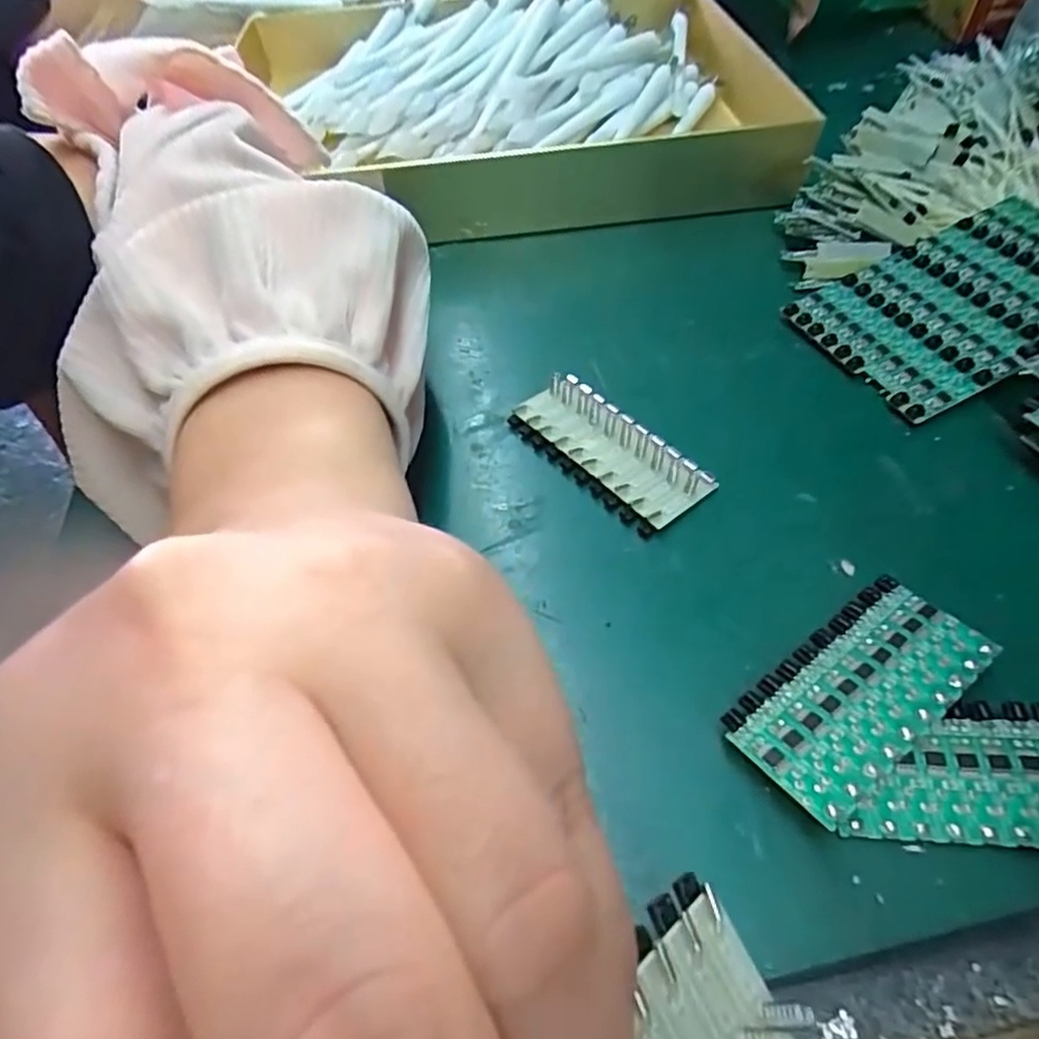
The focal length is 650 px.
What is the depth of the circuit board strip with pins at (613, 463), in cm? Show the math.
Edge pixels: (540, 391), (686, 512)
True span ≈ 7.3 cm
Apparent span = √((686 - 540)² + (512 - 391)²) = 190 px
Depth = focal length · true span / apparent span = 650 · 7.3 / 190 = 25.0 cm
